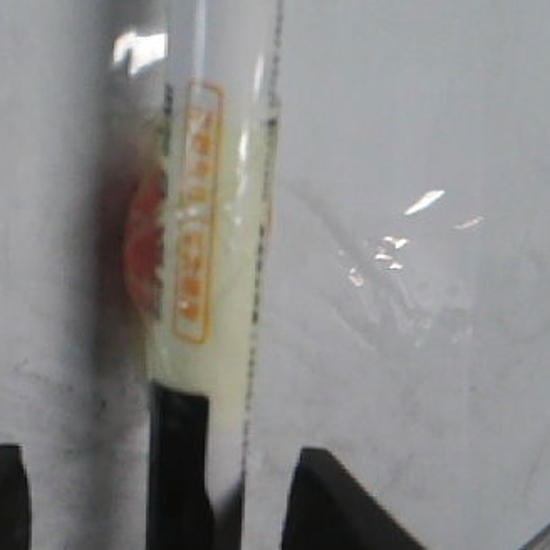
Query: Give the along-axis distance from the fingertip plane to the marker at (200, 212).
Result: Along the gripper's pointing direction, the marker at (200, 212) lies ahead of the fingertips by 0.010 m.
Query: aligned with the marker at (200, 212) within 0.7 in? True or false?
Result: False
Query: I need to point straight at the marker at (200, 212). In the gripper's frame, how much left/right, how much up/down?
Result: To center the marker at (200, 212) on the tool axis, the gripper moves 0.005 m right and 0.040 m up.
